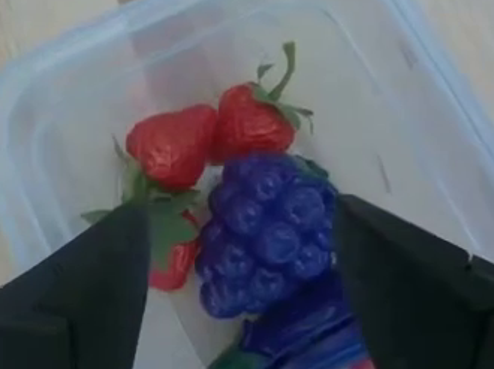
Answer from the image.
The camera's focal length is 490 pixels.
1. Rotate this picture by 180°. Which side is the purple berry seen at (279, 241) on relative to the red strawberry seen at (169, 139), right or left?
left
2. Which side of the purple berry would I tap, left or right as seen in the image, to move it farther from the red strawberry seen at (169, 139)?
left
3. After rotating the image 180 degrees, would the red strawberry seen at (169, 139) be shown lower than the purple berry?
yes
